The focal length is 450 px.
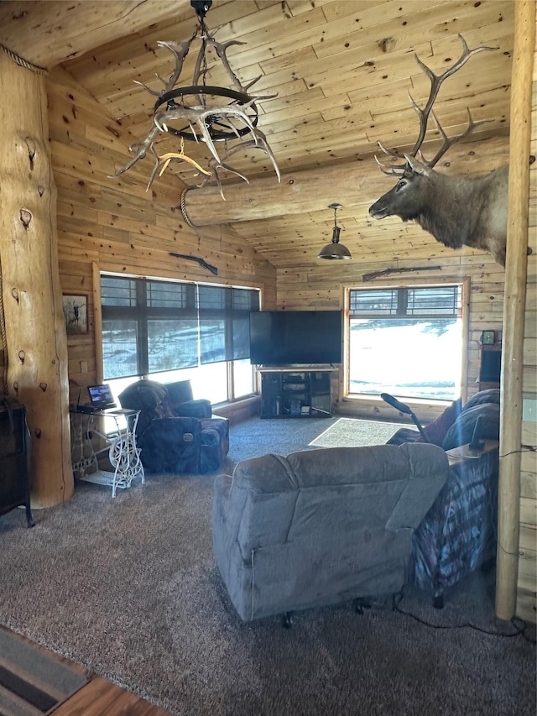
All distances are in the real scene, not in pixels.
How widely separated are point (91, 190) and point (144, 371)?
6.52ft

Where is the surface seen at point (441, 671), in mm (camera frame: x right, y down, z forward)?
(762, 1376, 1978)

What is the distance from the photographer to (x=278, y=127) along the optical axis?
4473 mm

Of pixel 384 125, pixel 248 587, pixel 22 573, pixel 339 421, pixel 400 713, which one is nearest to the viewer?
pixel 400 713

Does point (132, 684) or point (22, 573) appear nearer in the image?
point (132, 684)

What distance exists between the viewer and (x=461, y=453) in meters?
2.42

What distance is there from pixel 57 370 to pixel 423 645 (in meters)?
3.21

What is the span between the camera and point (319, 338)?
23.6 feet

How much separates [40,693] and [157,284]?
4158mm

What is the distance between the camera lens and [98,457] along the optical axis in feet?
15.1

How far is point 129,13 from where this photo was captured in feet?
9.61

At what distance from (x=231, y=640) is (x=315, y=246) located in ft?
18.4

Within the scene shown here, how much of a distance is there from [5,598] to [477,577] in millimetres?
2716

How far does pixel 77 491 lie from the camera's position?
4.08m

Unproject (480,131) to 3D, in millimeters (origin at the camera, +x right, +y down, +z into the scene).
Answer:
(1950, -2085, 4141)

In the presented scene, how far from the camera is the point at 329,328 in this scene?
23.5 ft

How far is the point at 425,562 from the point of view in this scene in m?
2.39

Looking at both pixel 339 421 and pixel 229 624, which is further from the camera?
pixel 339 421

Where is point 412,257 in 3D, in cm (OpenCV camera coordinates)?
(212, -148, 663)

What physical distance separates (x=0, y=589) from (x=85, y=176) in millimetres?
3531

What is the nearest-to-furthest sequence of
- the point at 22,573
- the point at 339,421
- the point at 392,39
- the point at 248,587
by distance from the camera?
the point at 248,587 → the point at 22,573 → the point at 392,39 → the point at 339,421

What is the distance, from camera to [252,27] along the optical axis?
343 centimetres
